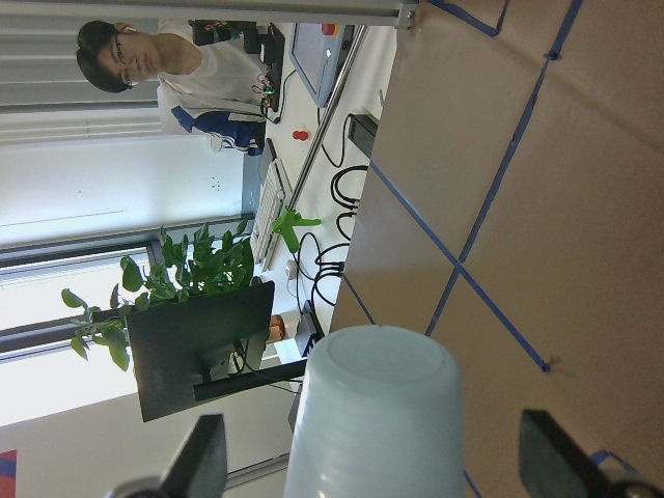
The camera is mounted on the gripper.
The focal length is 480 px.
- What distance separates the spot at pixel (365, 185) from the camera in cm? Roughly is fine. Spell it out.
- seventy-six centimetres
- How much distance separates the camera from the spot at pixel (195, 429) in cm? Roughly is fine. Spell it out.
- fourteen centimetres
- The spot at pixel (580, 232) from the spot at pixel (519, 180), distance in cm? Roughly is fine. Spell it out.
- eight centimetres
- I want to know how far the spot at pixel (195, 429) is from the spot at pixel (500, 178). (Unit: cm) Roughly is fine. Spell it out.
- forty-four centimetres
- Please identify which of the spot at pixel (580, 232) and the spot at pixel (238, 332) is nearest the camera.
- the spot at pixel (580, 232)
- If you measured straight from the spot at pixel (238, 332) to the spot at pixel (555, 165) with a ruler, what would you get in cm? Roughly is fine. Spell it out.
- eighty-seven centimetres
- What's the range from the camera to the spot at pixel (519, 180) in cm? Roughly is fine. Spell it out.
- forty-eight centimetres
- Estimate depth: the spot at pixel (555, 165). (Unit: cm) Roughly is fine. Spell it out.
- forty-four centimetres
